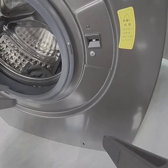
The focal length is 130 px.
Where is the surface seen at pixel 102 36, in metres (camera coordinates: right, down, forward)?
(0.028, -0.064, 0.172)

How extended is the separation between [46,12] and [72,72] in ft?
0.371

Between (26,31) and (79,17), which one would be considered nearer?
(79,17)

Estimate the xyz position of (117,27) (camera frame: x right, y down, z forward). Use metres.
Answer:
(0.046, -0.071, 0.156)

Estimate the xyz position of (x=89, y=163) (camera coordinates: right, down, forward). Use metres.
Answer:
(0.040, 0.316, 0.477)

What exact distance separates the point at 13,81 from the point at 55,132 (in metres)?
0.249

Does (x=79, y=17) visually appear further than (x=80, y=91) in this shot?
No

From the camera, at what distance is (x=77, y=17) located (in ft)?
0.524

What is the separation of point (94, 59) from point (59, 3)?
0.331 ft

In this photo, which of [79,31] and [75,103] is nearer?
[79,31]

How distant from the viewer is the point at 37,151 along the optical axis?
52.0 cm

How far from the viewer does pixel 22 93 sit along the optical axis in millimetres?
337

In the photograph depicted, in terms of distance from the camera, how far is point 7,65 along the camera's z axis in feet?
1.246

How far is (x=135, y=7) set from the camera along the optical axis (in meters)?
0.135

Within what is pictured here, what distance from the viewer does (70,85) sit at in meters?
0.259

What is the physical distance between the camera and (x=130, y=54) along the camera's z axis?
18.1cm

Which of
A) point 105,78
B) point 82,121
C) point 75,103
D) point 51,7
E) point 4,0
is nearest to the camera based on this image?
point 51,7

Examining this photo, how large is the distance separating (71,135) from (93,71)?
31.1cm

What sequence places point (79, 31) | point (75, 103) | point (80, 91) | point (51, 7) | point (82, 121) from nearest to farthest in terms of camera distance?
point (51, 7)
point (79, 31)
point (80, 91)
point (75, 103)
point (82, 121)

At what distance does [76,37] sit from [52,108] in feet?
0.717

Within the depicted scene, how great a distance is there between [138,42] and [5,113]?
21.79 inches

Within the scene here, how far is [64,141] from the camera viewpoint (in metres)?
0.510

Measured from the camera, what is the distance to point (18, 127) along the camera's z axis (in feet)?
1.848
